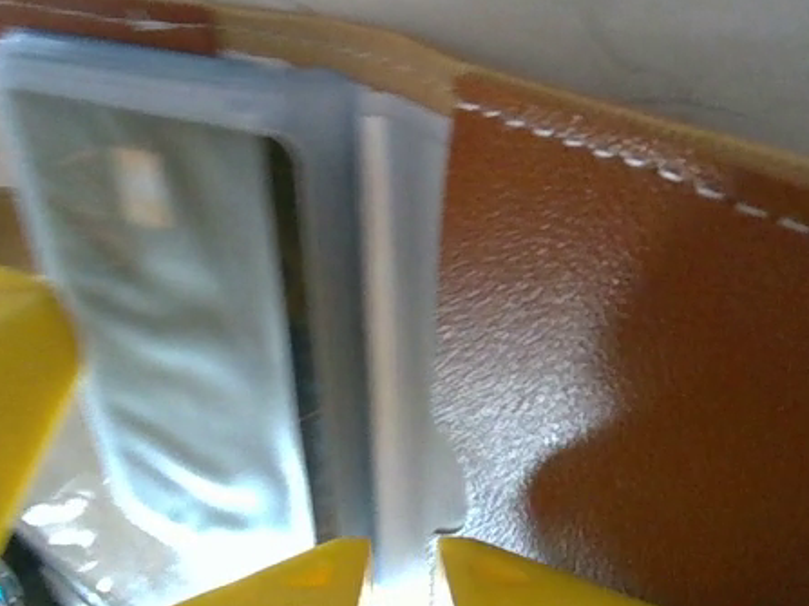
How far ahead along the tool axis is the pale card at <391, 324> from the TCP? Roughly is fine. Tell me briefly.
About 16 millimetres.

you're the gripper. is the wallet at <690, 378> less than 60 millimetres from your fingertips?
Yes

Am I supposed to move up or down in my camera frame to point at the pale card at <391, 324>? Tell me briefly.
Up, as the camera sees it.

